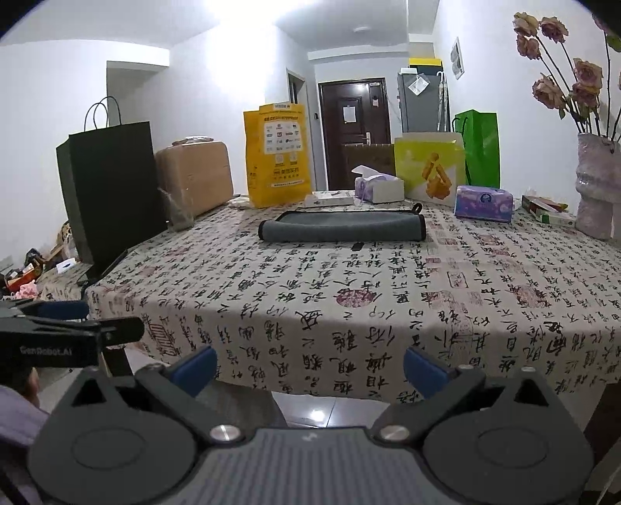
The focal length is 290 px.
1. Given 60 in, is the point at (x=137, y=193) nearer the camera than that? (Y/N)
Y
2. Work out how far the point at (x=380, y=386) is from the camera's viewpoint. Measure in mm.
274
